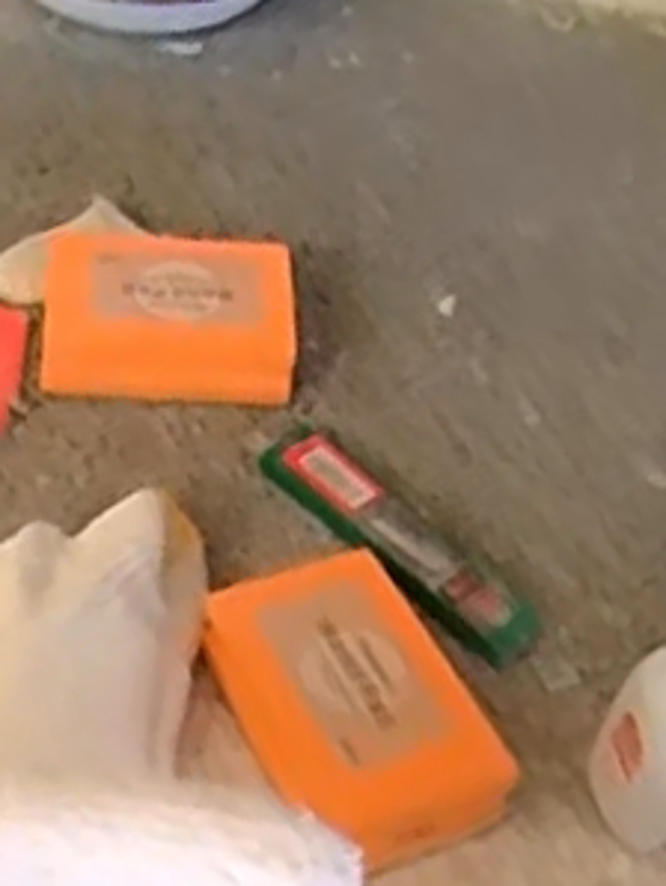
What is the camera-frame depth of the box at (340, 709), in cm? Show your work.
Edges: (259, 575), (438, 848)
True span parallel to the image plane ≈ 10.0 cm
Apparent span = √((438 - 259)² + (848 - 575)²) = 326 px
Focal length ≈ 1700 px
Distance from the camera = focal length × true span / apparent span = 1700 × 10.0 / 326 = 52.1 cm
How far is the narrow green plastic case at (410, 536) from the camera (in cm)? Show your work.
Edges: (280, 438), (529, 653)
True span parallel to the image plane ≈ 11.3 cm
Apparent span = √((529 - 280)² + (653 - 438)²) = 329 px
Distance from the camera = focal length × true span / apparent span = 1700 × 11.3 / 329 = 58.4 cm
